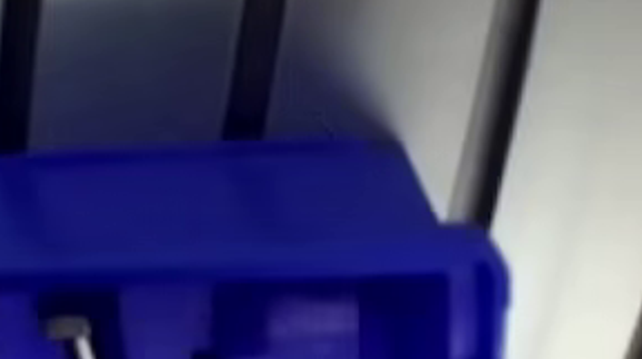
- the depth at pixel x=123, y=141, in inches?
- 6.9 in
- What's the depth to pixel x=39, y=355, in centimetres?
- 18.3 cm
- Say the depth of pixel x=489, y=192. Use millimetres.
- 183 mm
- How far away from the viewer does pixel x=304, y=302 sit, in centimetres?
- 18.3 cm
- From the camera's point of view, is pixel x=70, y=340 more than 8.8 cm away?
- Yep
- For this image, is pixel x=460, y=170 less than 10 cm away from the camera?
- Nope
